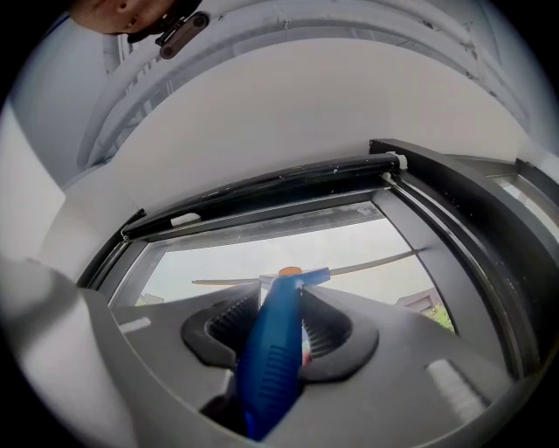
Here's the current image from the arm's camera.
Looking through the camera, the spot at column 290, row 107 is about 23.3 cm away.
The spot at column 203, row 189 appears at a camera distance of 36.2 cm.
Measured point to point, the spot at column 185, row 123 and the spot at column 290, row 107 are 26.1 cm apart.
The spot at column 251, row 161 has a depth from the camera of 31.3 cm.
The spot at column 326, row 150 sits 29.0 cm from the camera.
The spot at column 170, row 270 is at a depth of 25.2 cm.
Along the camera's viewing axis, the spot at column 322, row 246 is 19.9 cm out.
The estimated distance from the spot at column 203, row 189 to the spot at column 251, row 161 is 18.0 cm.
